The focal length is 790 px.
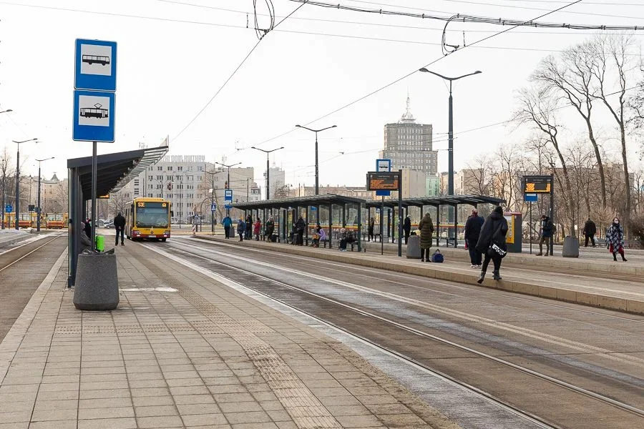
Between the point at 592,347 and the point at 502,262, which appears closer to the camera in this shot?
the point at 592,347

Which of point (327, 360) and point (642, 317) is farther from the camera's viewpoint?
point (642, 317)

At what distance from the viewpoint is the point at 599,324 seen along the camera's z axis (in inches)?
446

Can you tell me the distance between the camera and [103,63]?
12.2 meters

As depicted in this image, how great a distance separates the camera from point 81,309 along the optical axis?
37.5 feet

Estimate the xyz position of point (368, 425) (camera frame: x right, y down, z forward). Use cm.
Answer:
(31, 141, 527)

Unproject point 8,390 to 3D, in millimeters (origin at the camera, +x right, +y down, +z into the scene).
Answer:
(-2409, 1348, 6066)

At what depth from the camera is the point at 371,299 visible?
14.6 metres

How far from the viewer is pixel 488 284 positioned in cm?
1788

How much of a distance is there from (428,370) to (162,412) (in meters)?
2.93

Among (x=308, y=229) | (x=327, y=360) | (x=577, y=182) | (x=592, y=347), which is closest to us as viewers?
(x=327, y=360)

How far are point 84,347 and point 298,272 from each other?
1435cm

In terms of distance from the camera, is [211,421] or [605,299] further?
[605,299]

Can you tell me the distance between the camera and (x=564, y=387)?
6.88 meters

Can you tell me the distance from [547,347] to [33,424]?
5943 mm

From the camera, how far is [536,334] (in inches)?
396

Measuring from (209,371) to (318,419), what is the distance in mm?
1871

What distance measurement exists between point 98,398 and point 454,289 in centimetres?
1217

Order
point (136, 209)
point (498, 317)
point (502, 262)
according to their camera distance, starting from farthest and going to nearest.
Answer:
point (136, 209) → point (502, 262) → point (498, 317)

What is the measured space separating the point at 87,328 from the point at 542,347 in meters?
5.38

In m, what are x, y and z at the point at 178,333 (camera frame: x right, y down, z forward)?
(-1.70, 1.41, 9.38)

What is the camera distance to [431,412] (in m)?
5.70

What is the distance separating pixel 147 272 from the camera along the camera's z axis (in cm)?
2128
